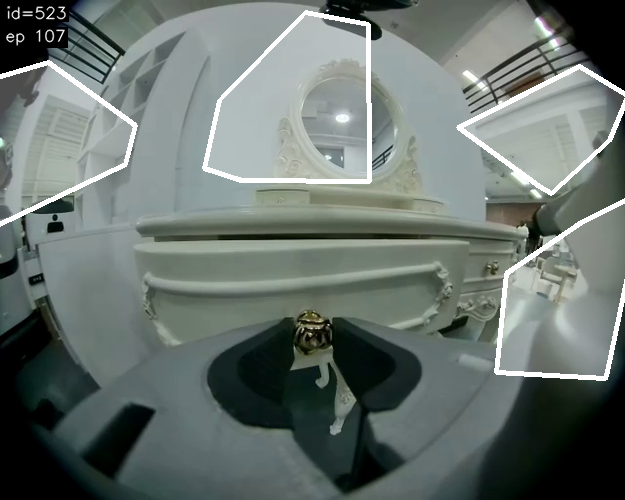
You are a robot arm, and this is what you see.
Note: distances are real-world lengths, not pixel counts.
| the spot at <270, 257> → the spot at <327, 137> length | 66 cm |
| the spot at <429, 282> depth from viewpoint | 13 cm |
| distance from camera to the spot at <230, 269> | 11 cm |
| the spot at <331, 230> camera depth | 17 cm |
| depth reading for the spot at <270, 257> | 11 cm |
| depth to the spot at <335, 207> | 17 cm |
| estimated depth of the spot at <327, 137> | 55 cm |
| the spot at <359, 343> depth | 8 cm |
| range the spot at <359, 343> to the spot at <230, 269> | 11 cm |
